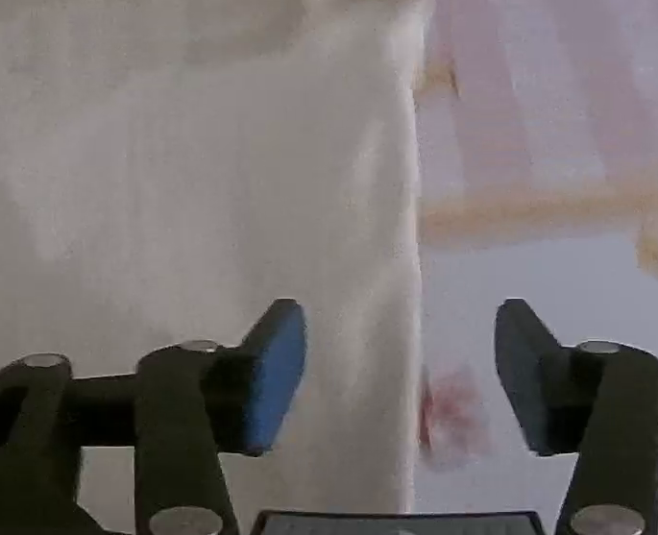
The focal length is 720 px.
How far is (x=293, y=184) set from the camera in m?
0.240

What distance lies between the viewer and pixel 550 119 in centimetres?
25.8

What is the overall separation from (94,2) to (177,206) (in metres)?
0.133

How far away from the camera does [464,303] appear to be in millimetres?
223

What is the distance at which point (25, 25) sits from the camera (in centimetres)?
31.0

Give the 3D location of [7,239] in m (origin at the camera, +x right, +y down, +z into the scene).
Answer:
(-0.120, -0.007, 0.249)

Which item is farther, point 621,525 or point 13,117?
point 13,117

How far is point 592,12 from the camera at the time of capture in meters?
0.285

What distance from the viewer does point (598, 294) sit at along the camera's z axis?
219 mm

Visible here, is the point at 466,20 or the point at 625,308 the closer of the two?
the point at 625,308

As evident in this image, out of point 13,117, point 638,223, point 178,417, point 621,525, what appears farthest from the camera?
point 13,117

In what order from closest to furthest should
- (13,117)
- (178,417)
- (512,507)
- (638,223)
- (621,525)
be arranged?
(621,525) → (178,417) → (512,507) → (638,223) → (13,117)

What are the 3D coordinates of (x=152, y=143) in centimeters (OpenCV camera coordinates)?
(-6.7, -4.5, 26.2)

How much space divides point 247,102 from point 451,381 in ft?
0.416

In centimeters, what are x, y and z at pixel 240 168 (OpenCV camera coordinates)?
(-3.1, -3.4, 24.8)

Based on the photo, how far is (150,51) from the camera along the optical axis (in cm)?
28.4

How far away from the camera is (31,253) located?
0.803ft

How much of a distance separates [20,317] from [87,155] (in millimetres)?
71

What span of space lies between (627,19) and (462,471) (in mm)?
208

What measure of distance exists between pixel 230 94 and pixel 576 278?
14.3cm

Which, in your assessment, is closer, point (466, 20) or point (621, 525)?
point (621, 525)

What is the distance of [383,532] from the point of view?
61mm
